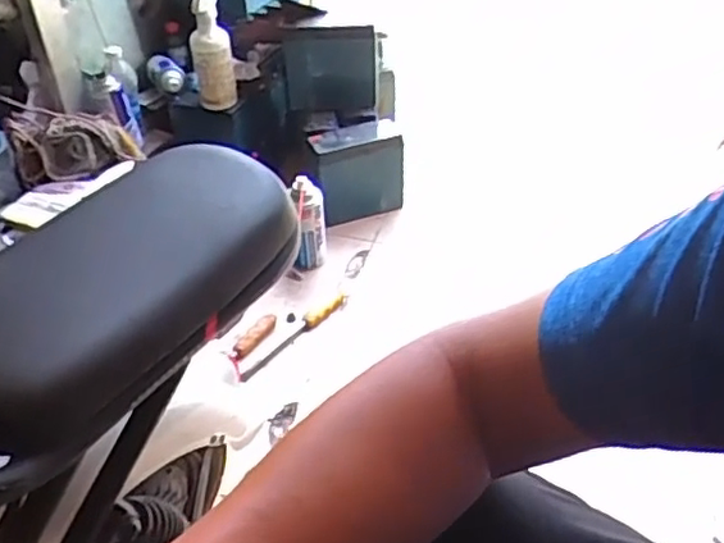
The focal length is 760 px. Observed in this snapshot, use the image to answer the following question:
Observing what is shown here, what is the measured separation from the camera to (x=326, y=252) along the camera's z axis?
1.34 m

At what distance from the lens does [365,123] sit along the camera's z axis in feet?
4.58

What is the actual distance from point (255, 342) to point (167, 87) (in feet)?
1.88

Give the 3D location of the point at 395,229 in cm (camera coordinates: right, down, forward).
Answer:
(6.4, -8.0, 146.9)

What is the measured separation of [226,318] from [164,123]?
0.99m

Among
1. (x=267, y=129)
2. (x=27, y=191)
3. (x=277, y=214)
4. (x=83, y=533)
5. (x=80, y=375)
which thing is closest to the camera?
(x=80, y=375)

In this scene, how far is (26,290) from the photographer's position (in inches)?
22.81

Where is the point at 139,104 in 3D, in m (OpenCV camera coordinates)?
(-0.426, -0.319, 1.457)

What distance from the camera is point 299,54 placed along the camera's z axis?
1410mm

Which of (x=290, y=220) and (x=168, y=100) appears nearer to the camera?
(x=290, y=220)

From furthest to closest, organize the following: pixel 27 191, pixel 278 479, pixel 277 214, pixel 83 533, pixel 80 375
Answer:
pixel 27 191, pixel 277 214, pixel 83 533, pixel 80 375, pixel 278 479

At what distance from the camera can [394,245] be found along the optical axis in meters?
1.45

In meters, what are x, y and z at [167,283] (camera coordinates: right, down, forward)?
(-0.157, 0.010, 0.615)

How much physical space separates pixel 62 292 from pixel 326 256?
769 millimetres

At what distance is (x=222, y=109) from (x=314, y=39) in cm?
22.3

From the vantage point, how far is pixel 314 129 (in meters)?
1.40

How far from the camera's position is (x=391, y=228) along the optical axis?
1.47m

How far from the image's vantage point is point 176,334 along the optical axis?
56.9 centimetres

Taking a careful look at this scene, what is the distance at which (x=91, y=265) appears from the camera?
0.59 m

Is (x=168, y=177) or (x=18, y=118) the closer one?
(x=168, y=177)

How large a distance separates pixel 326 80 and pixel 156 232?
0.86 m

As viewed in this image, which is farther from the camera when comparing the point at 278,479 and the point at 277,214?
the point at 277,214

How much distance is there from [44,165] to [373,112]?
590mm
